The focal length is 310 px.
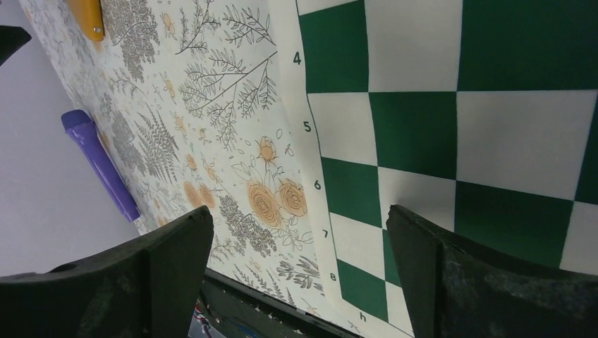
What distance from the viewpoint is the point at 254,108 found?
0.20m

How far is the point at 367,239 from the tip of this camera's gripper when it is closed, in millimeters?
51

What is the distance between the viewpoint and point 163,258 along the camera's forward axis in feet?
0.32

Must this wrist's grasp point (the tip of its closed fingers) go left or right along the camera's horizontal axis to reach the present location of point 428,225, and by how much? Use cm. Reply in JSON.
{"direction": "right", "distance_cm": 4.7}

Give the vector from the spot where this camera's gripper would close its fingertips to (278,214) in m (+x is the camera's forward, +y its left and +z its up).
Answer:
(0.088, 0.018, -0.014)

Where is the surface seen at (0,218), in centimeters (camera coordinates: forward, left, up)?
(64.0, 63.9, -9.8)

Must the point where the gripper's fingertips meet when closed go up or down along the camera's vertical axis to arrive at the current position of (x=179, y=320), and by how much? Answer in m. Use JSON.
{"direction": "down", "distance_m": 0.035}

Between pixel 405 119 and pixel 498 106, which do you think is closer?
pixel 498 106

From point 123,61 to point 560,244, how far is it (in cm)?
40.3

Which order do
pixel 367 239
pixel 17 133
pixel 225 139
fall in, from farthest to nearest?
pixel 17 133 → pixel 225 139 → pixel 367 239

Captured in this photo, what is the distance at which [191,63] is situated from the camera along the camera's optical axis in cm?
23.7

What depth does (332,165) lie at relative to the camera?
17.2 cm

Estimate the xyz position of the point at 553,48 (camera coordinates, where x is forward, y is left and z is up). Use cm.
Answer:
(8.7, -7.3, 3.6)

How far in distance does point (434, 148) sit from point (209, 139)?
19.9 cm

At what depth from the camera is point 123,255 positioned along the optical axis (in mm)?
85

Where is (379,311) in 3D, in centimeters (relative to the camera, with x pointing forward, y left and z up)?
(19.6, -5.0, -9.0)

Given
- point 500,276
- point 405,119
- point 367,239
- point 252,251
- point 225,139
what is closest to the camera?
point 500,276

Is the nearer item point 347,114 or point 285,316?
point 347,114

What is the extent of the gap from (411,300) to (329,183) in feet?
0.26

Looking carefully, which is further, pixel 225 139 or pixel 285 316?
pixel 285 316

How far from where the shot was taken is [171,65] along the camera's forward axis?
26.4 centimetres

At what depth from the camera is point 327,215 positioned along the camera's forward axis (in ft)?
0.63

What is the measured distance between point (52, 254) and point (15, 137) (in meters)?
0.27

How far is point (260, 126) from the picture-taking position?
0.677 feet

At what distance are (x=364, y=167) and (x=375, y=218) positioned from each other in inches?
1.20

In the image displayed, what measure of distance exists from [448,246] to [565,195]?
0.152 feet

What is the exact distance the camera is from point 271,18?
159 mm
